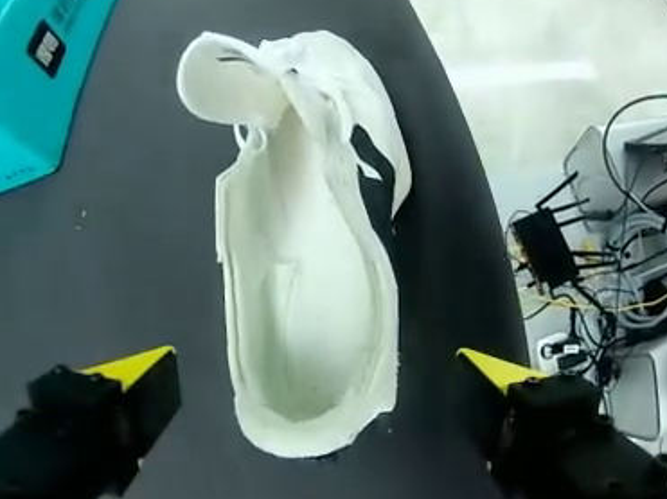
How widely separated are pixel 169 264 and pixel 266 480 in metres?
0.180

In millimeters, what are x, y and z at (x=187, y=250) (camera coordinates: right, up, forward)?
(-114, -2, 282)

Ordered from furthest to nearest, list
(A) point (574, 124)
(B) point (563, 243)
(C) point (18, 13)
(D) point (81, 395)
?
1. (A) point (574, 124)
2. (B) point (563, 243)
3. (C) point (18, 13)
4. (D) point (81, 395)

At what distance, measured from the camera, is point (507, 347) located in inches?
9.23

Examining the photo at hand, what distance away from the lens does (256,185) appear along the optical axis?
17.7 centimetres

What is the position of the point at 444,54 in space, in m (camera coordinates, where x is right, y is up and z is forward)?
(0.419, 0.704, 1.216)

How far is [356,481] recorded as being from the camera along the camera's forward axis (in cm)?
22.2

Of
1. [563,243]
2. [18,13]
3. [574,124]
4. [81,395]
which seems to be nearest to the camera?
[81,395]

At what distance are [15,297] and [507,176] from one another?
1074 mm

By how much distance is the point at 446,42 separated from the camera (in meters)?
1.232

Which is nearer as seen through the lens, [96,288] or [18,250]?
[96,288]

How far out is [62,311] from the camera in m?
0.280

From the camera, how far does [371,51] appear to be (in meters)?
0.317

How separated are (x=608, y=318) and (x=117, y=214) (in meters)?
1.024

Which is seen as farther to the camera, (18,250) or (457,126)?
(18,250)

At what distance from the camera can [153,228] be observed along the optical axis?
291 millimetres

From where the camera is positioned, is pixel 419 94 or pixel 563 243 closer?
pixel 419 94

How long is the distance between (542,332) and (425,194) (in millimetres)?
739

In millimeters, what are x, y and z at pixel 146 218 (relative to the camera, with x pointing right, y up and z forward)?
(-159, 25, 295)

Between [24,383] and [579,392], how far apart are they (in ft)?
1.383

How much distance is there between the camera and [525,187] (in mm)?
930

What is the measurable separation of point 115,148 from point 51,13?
20.8 centimetres

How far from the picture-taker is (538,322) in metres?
0.819
